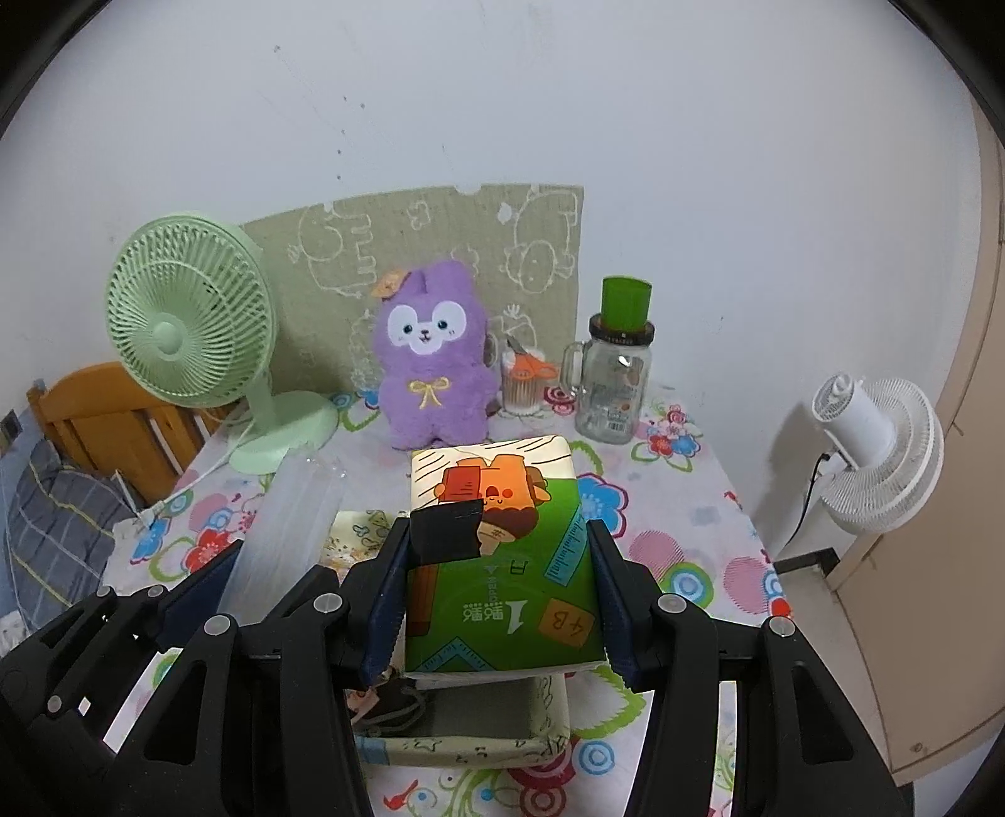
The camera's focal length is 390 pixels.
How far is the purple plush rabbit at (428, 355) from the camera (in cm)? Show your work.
Physical size ≈ 12.1 cm
Edges: (380, 361), (483, 349)
Size in pixels = √((483 - 380)² + (361 - 349)²) = 104 px
Depth = focal length · physical size / size in pixels = 390 · 12.1 / 104 = 45.4 cm
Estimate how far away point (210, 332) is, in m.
0.276
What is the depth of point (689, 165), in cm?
36.9
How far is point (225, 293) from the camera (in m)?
0.266
